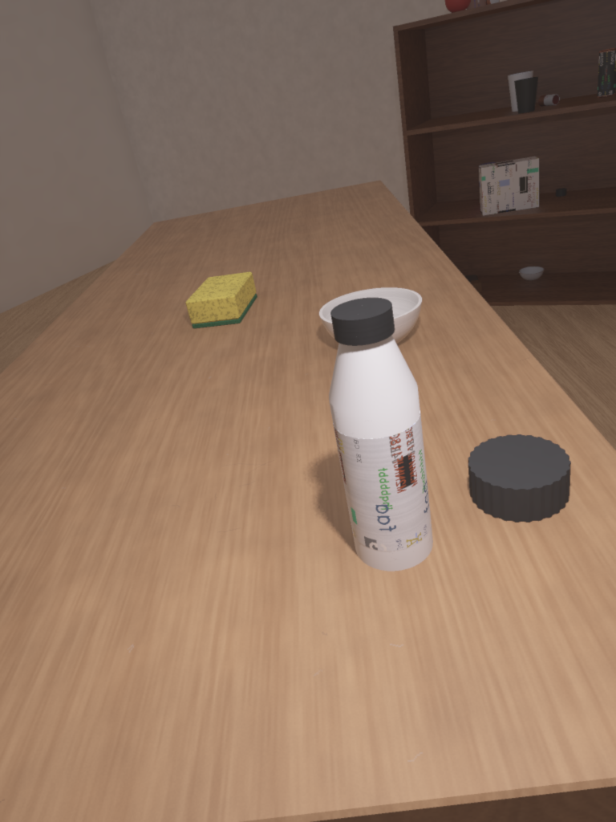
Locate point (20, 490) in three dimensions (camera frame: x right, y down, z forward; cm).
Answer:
(-23.5, 6.5, 49.7)

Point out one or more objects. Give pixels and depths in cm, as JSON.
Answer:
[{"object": "cap", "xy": [519, 478], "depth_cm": 35.9}]

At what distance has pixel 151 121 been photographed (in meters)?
4.200

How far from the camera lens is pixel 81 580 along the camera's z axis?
1.261 feet

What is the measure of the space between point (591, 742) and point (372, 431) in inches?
6.22

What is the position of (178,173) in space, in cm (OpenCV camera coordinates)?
(-92.0, -168.3, 431.8)

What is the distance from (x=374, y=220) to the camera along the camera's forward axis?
1.141m

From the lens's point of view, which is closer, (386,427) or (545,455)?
(386,427)

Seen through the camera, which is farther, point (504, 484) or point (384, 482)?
point (504, 484)

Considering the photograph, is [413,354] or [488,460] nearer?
[488,460]

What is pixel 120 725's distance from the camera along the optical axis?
0.945 feet

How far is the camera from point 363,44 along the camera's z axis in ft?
11.130

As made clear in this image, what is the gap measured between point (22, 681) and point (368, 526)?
20.1 centimetres

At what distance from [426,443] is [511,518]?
10.4 cm

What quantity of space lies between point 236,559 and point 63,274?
3984mm

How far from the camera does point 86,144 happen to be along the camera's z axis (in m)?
4.011

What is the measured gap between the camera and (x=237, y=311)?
754 millimetres

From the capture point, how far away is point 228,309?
29.67 inches
